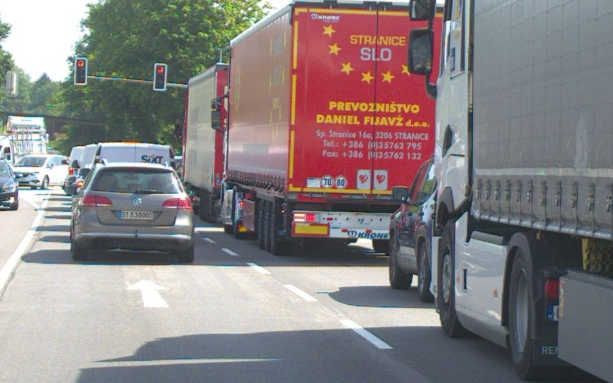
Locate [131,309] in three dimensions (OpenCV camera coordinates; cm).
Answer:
(-175, 118, 2237)

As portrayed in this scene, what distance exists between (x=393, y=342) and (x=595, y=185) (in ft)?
19.6

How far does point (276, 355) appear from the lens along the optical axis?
691 inches

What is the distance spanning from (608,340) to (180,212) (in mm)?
19149

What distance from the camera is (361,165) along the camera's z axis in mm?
33733

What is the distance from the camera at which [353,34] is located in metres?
33.7

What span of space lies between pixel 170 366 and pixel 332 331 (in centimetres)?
354

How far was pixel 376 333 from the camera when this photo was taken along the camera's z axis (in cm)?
1971

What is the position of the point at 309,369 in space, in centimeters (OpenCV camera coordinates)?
(2, 130, 1640)

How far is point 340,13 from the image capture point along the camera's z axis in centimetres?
3368

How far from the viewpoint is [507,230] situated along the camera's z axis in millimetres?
18959

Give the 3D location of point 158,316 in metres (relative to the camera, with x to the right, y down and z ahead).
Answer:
(-1.42, 1.19, 21.46)

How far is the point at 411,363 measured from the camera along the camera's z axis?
1707 centimetres

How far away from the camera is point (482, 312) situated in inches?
720

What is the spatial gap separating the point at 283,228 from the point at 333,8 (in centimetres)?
575

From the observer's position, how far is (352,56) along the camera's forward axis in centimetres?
3365
